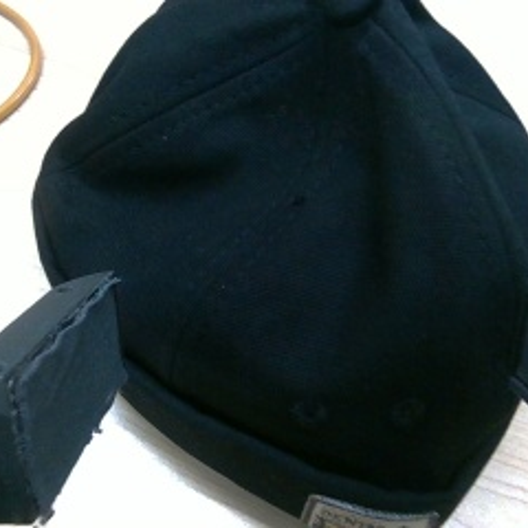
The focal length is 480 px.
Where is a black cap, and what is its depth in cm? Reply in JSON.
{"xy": [291, 174], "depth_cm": 12.6}
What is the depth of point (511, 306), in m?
0.11
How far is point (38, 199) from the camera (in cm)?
16.3
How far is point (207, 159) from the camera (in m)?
0.14
